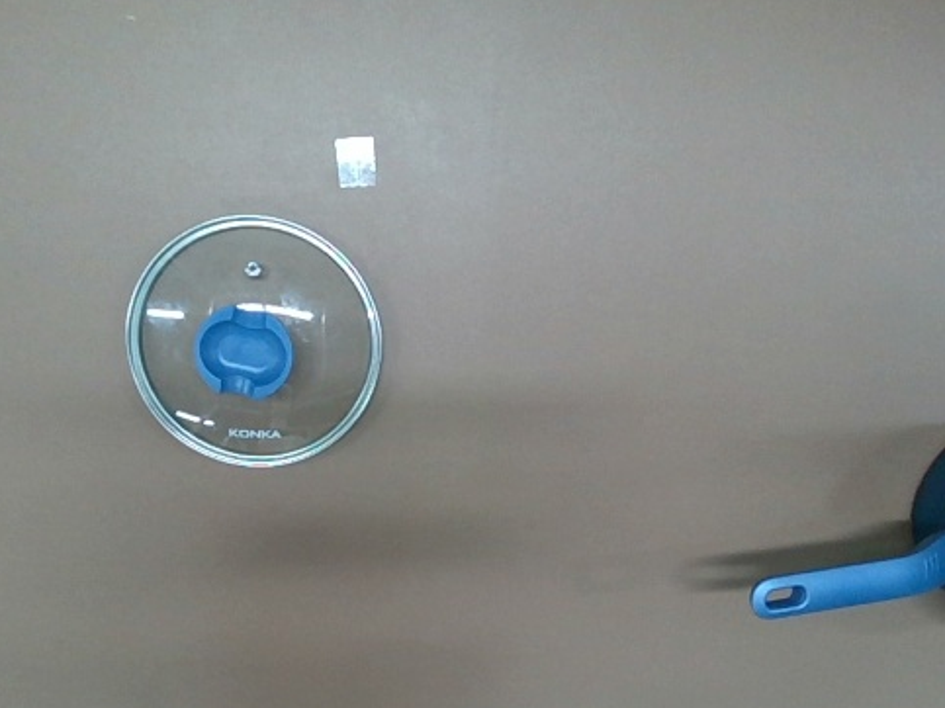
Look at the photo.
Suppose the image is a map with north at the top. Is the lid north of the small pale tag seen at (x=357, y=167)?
No.

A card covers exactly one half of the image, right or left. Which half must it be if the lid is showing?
Right.

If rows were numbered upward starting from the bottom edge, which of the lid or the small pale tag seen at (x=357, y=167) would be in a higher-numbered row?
The small pale tag.

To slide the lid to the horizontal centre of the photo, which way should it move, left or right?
Right.

